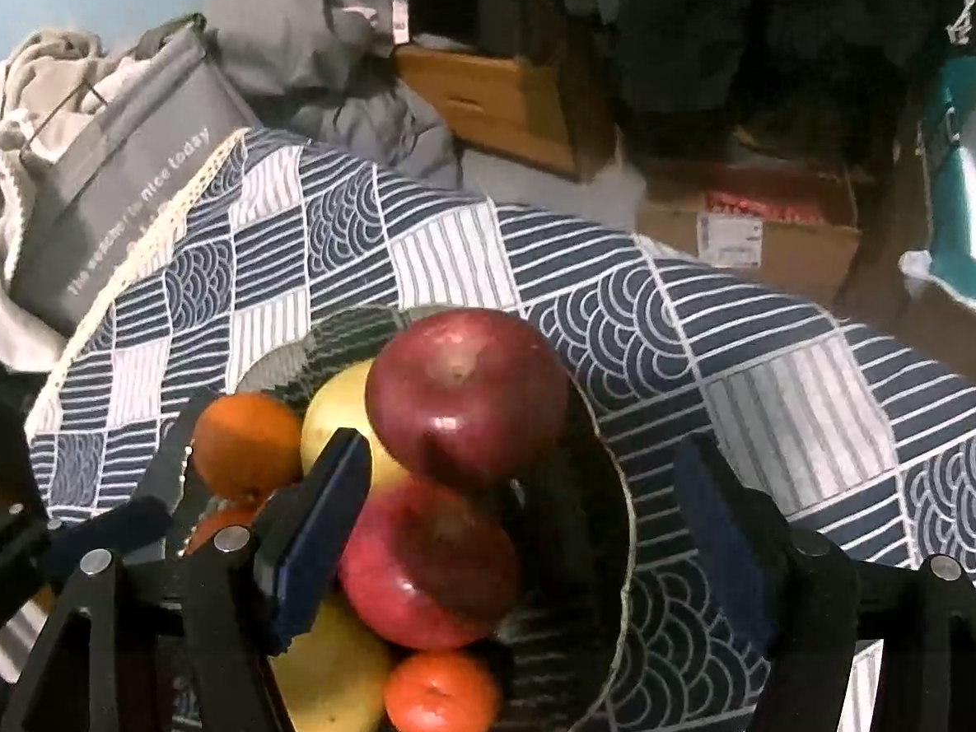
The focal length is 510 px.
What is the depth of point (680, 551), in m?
0.186
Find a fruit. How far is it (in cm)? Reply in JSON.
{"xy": [469, 388], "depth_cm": 16.1}
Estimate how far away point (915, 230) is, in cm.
31.5
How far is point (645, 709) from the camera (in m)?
0.148
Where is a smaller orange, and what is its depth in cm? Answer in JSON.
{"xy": [442, 700], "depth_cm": 14.7}
